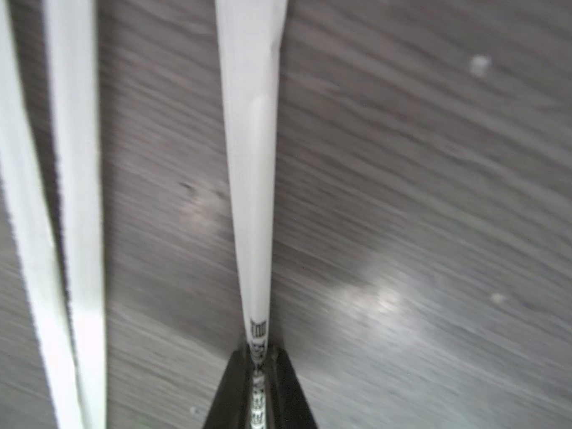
The surface at 571,155 is it farther from camera than the surface at 363,407?
No.
Looking at this photo, what's the depth of the surface at 88,149? I need it in m. Digits only.
0.068
Estimate, in the real 3D scene, the distance from the surface at 244,392 to the surface at 363,407. I need it in m. Digits only.
0.050
Determine the distance from the surface at 88,149 to the surface at 571,155. I need it in m. Digits only.
0.116
